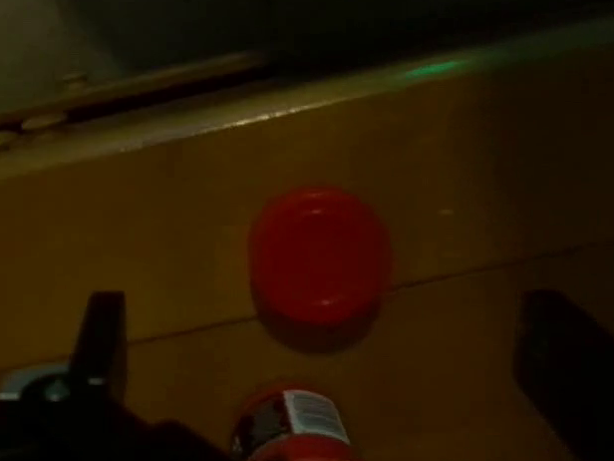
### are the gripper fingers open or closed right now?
Open, spread wide apart

### Who's closer to the camera, the spot at x=373, y=7 or the spot at x=170, y=142?
spot at x=170, y=142

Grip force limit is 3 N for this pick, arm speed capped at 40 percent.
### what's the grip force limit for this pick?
3 N

### depth of the spot at x=336, y=227
(in centimeters) Number only.
28.7

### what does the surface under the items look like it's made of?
It looks like wood or a wood-effect board, with a seam running across it.

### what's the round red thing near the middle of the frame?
It looks like a red plastic lid or cap, possibly on top of a jar.

